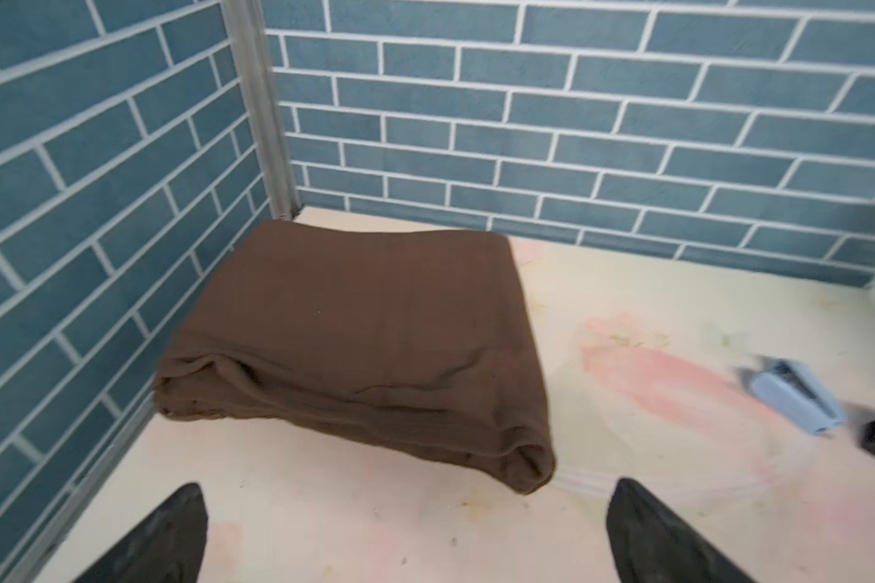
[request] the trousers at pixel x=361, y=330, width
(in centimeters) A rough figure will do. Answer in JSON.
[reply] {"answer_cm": 23}
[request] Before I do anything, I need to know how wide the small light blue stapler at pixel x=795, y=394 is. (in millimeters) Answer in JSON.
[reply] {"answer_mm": 44}
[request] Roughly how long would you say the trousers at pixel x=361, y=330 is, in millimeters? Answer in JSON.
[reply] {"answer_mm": 339}
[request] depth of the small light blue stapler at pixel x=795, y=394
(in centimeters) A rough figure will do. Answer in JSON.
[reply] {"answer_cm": 36}
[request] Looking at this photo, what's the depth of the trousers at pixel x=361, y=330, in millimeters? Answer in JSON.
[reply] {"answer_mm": 412}
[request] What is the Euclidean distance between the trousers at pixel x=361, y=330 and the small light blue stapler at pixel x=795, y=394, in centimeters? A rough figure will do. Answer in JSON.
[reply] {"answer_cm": 40}
